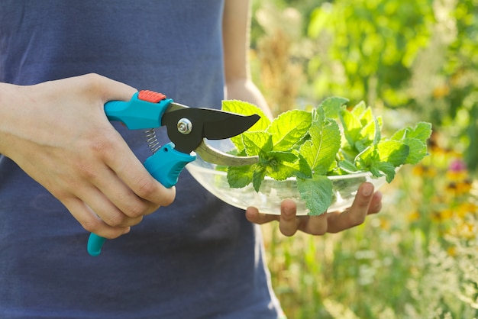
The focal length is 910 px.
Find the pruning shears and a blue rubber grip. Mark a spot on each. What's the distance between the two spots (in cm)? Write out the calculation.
Pruning shears: pixel (179, 134), depth ≈ 80.6 cm
Blue rubber grip: pixel (161, 172), depth ≈ 80.8 cm
Gap in the image plane ≈ 3.7 cm
Depth gap = 80.8 - 80.6 = 0.2 cm
Total distance = sqrt(gap in the image plane^2 + depth gap^2) = sqrt(3.7^2 + 0.2^2) = 3.7 cm
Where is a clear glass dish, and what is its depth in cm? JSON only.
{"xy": [272, 187], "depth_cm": 89.5}
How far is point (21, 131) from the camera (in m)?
0.784
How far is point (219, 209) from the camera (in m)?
1.018
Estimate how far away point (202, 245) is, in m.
0.999
